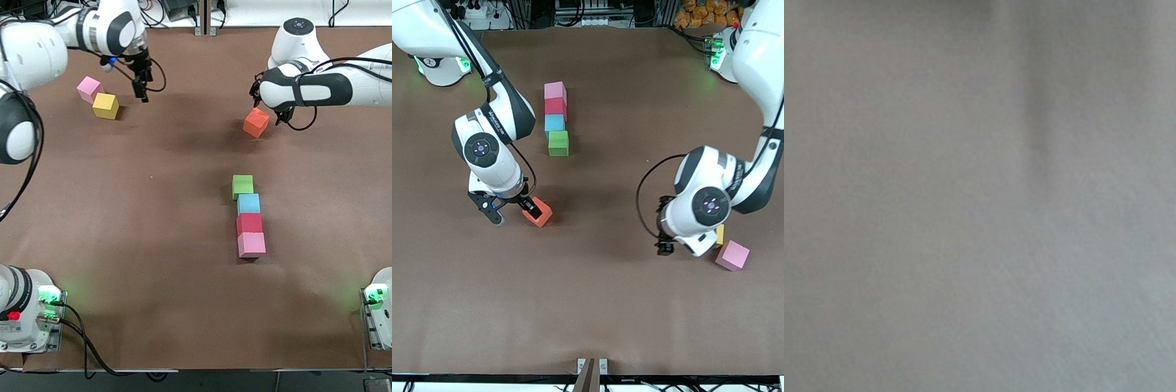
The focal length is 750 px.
1. What's the camera depth reading for pixel (885, 22)? In inches, please. Tell me briefly.
Pixel (885, 22) lies at roughly 9.1 inches from the camera.
2. I want to know how far pixel (1080, 31) is from the camera. In inches, please. Tell me briefly.
The depth of pixel (1080, 31) is 9.0 inches.
3. Estimate depth: pixel (1171, 143). In inches, please. Tell me briefly.
Pixel (1171, 143) lies at roughly 9.2 inches from the camera.
4. Work out how far pixel (916, 283) is from the camera's viewpoint. In inches, please. Tell me briefly.
From the viewpoint of this photo, pixel (916, 283) is 9.9 inches away.
5. distance from pixel (885, 22) to pixel (916, 283)? In inches, please. Tell me briefly.
In the real scene, pixel (885, 22) and pixel (916, 283) are separated by 3.4 inches, point to point.
